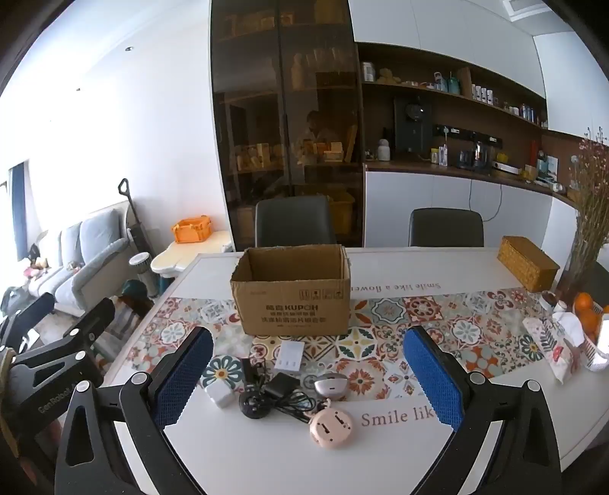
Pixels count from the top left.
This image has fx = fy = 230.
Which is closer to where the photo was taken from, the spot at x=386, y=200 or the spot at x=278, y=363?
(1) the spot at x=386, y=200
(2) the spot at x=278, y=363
2
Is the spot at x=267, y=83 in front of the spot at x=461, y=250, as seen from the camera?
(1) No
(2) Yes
1
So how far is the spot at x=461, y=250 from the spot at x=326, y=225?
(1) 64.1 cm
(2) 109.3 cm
1
